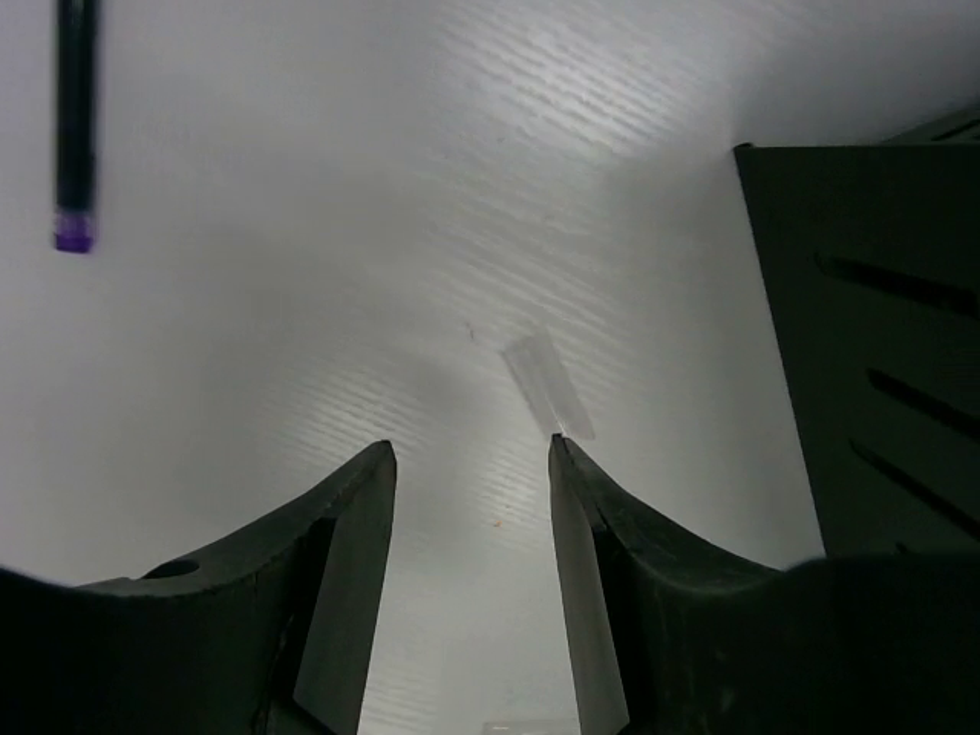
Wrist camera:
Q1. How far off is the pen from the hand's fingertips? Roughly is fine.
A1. about 6 in

